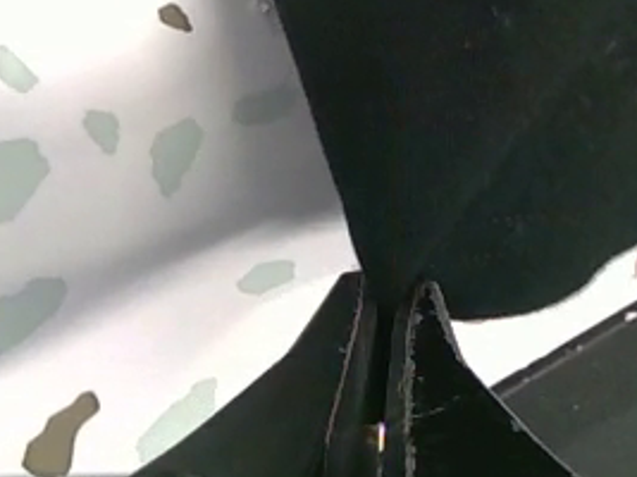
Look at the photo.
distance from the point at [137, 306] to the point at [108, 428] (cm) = 2.7
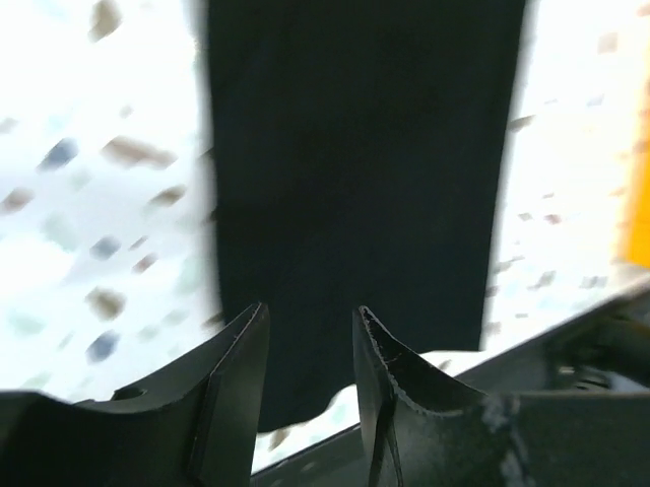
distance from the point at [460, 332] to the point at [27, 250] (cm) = 31.3
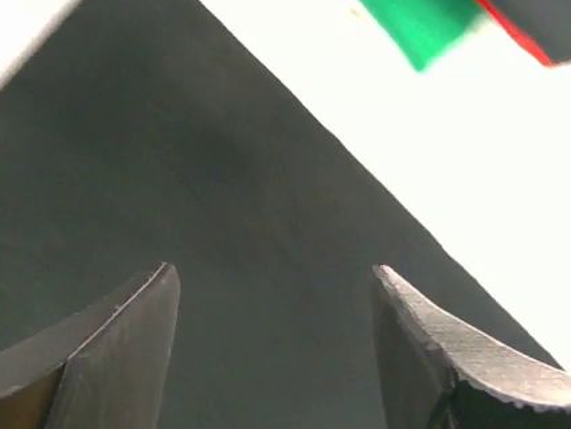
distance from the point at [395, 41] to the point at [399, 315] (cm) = 13.2
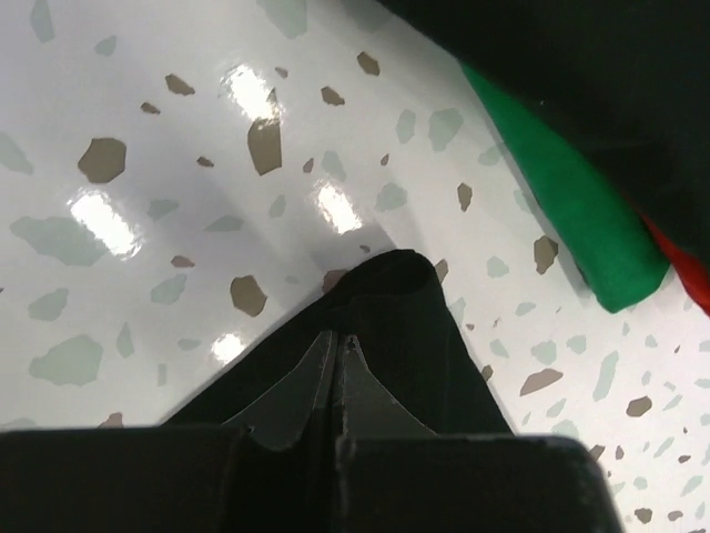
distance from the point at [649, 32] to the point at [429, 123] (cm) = 8.6
